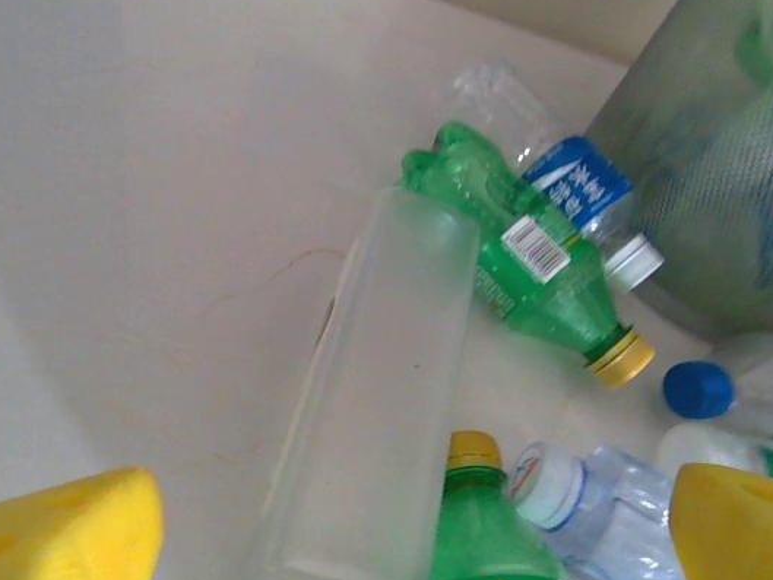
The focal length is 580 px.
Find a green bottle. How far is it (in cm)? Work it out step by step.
Position in the image: (539, 272)
Opposite edges: (429, 150), (633, 375)
Size in pixels = √((633 − 429)² + (375 − 150)²) = 304 px
Physical size ≈ 14.9 cm
Distance = focal length × physical size ÷ size in pixels = 580 × 14.9 ÷ 304 = 28.4 cm
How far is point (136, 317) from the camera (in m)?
0.244
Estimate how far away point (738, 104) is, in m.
0.278
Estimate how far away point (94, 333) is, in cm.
23.4
